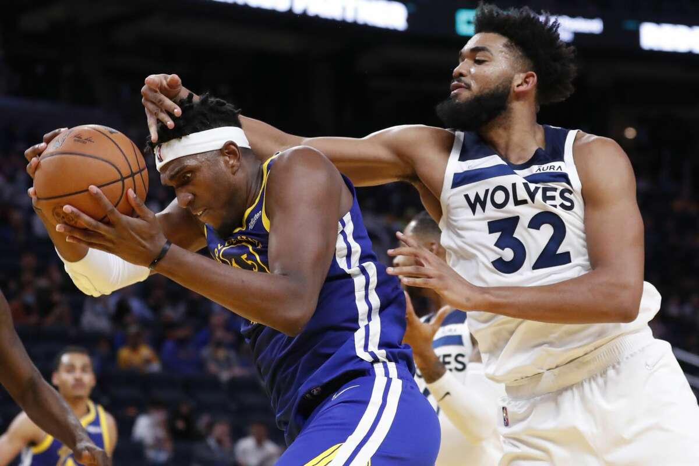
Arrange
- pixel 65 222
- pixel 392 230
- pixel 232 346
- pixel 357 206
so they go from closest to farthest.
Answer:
pixel 65 222 < pixel 357 206 < pixel 232 346 < pixel 392 230

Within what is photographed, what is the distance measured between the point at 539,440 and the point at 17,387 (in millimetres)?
2076

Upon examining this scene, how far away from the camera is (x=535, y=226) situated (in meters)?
3.40

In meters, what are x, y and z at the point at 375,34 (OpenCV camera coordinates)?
(0.47, -3.63, 16.95)

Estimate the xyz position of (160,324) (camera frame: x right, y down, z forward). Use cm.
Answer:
(-242, 117, 1185)

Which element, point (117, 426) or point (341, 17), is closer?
point (117, 426)

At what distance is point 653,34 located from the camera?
1747 centimetres

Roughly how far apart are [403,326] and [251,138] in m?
1.05

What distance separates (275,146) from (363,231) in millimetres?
727

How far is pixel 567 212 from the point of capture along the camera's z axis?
3.39m

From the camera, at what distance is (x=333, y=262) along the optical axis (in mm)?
3002

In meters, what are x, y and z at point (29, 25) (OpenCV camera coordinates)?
(-7.02, -4.56, 20.36)

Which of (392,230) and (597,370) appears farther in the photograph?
(392,230)

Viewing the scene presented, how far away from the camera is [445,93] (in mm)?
22500

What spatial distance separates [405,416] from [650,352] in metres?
1.10

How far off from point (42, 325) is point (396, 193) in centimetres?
856

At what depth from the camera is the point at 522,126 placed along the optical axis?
146 inches

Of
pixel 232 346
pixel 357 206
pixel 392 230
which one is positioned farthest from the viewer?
pixel 392 230

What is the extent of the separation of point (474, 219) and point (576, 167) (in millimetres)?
426

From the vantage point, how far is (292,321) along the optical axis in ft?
8.68

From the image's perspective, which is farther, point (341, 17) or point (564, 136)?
point (341, 17)

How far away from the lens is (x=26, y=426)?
6.54m

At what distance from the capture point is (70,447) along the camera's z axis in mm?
3809
